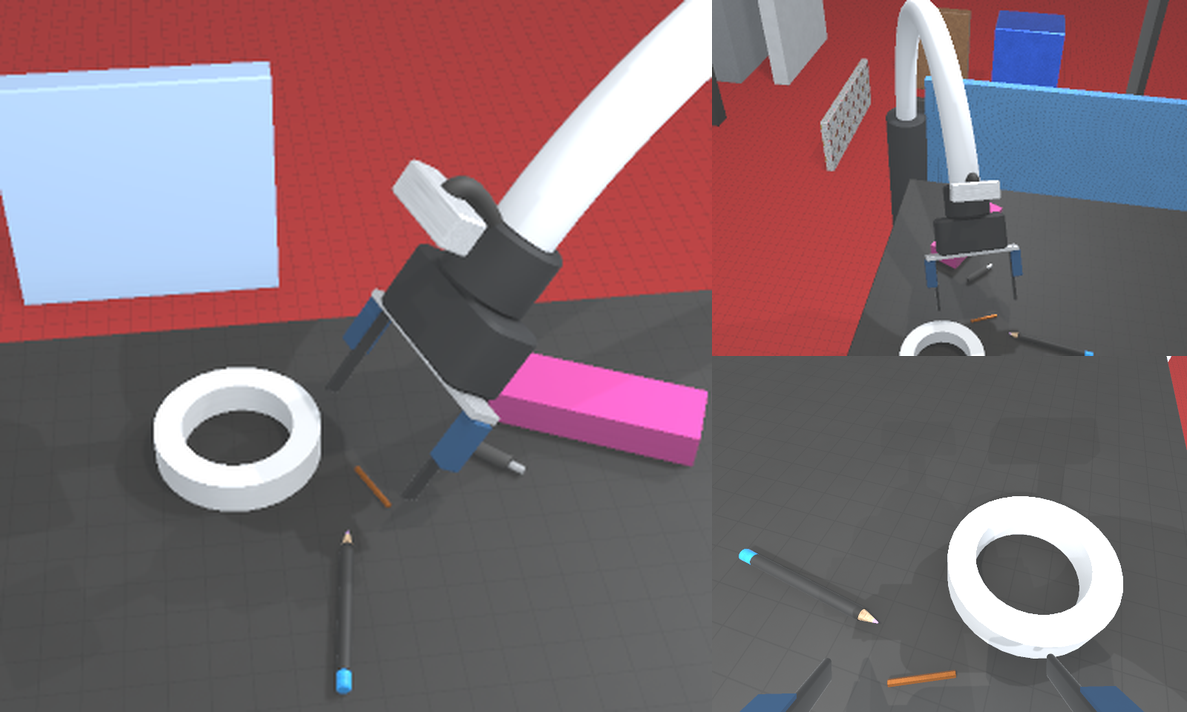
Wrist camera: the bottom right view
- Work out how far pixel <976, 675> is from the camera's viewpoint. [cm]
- It's roughly 18.2 centimeters from the lens.
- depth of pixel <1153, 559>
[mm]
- I'd estimate 230 millimeters.
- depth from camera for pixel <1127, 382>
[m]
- 0.382 meters, roughly.
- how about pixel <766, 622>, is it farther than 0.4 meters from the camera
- No
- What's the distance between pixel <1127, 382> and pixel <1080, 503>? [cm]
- It comes to 23.1 centimeters.
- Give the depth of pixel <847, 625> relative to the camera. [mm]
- Pixel <847, 625> sits about 199 millimeters away.
